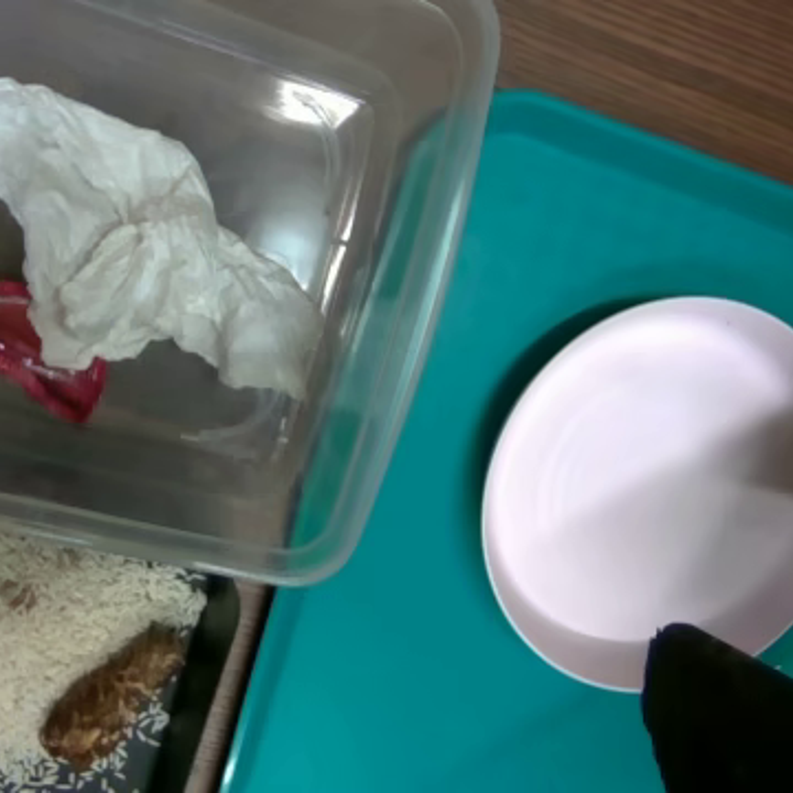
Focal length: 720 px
To center the gripper on the large teal serving tray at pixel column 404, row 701, go left or right? Reply in plain English.
Answer:
Right, that's it.
Depth reading at the large teal serving tray? Reply in plain English.
Answer:
Roughly 0.346m.
In the wrist-mounted camera's picture, how far above or below the tool's aim does the large teal serving tray appear? Reply in plain English.
Answer:
Offset is 0.212m down.
